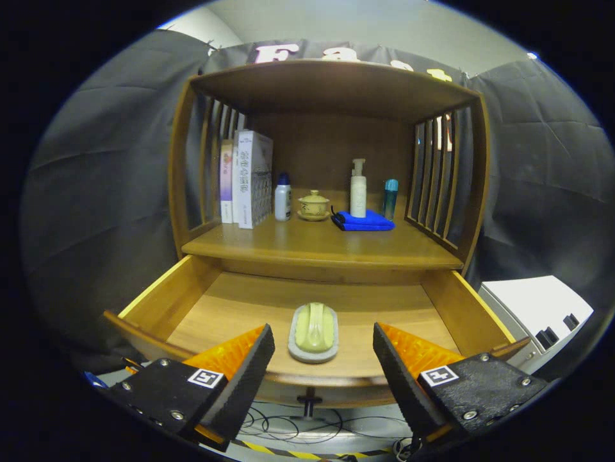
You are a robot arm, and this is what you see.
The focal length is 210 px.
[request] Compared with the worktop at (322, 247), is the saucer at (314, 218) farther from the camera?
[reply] yes
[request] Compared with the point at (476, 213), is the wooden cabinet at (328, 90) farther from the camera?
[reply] yes
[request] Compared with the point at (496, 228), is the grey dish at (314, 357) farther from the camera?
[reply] no
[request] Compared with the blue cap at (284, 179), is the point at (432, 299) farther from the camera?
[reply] no
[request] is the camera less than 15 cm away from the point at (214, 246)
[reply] no
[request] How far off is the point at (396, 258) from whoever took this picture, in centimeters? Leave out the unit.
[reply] 32.9
